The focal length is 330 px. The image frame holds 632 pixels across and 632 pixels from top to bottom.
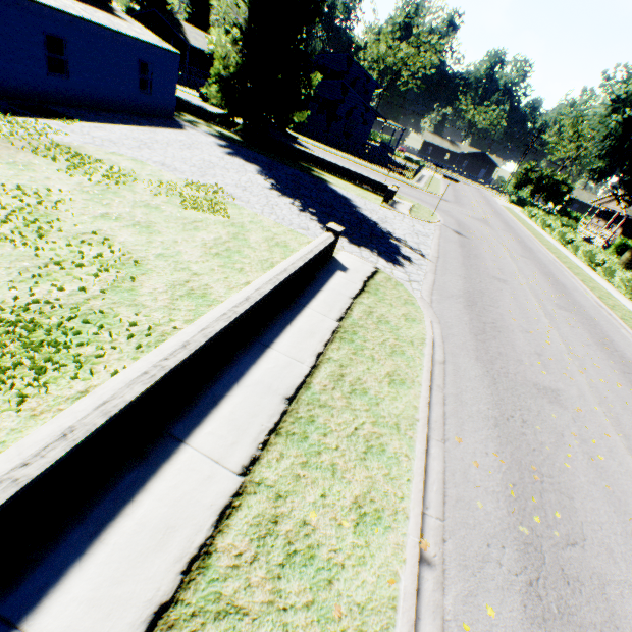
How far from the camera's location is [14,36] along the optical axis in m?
12.6

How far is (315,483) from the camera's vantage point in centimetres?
393

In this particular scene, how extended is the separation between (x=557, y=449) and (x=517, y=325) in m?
5.36

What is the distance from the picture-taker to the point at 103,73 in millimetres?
16159

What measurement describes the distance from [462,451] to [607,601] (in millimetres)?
2192

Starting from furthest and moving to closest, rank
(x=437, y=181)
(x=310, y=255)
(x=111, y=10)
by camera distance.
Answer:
1. (x=437, y=181)
2. (x=111, y=10)
3. (x=310, y=255)

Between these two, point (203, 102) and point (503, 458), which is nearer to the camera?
point (503, 458)

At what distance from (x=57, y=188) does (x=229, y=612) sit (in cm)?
976

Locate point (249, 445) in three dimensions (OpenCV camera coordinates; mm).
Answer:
(-834, 1618, 4055)

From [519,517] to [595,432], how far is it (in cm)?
393

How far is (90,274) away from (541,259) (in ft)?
84.1

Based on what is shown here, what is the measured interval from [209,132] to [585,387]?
2334cm

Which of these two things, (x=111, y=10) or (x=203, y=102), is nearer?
(x=111, y=10)

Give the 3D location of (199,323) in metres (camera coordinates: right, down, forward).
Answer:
(-1.61, 0.10, 4.48)

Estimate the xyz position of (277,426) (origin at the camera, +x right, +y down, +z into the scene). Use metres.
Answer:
(-0.52, 1.50, 4.43)

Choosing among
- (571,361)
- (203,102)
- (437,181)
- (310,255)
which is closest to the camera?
(310,255)

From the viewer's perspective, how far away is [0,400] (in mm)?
3627

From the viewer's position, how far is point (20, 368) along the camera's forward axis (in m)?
4.00

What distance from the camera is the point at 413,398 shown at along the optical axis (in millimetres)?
5830

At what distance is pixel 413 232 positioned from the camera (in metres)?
16.2

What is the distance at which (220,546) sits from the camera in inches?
122

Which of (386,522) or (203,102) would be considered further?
(203,102)

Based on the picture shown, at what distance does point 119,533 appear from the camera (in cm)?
294
